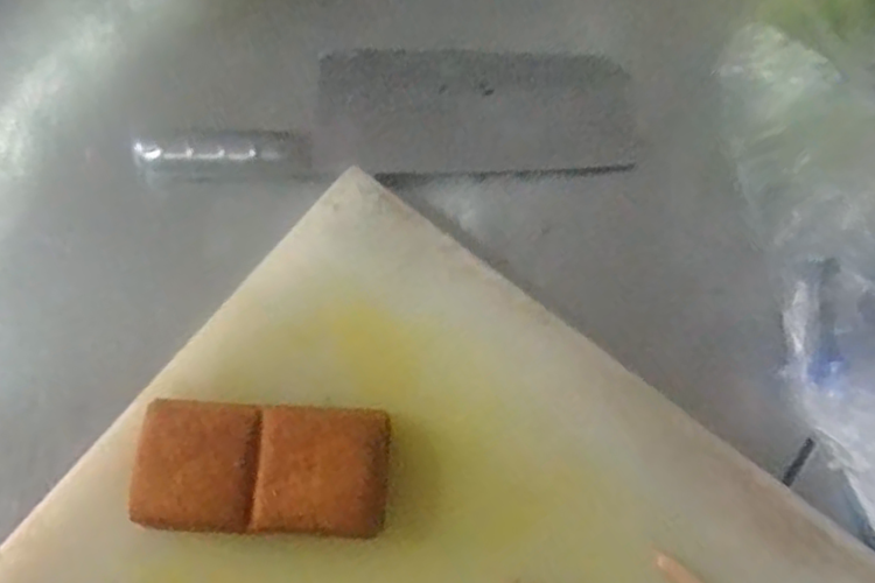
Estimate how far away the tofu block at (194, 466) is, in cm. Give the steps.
Edge pixels: (194, 400), (194, 531)
True size ≈ 6.8 cm
Apparent size = 531 - 400 = 131 px
Focal length ≈ 760 px
Depth = focal length · true size / apparent size = 760 · 6.8 / 131 = 39.5 cm
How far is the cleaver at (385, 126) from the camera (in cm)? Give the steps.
Edge pixels: (134, 142), (636, 142)
True size ≈ 32.4 cm
Apparent size = 636 - 134 = 502 px
Depth = focal length · true size / apparent size = 760 · 32.4 / 502 = 49.1 cm
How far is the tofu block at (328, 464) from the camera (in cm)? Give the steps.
Edge pixels: (256, 472), (388, 472)
True size ≈ 6.8 cm
Apparent size = 388 - 256 = 132 px
Depth = focal length · true size / apparent size = 760 · 6.8 / 132 = 39.2 cm
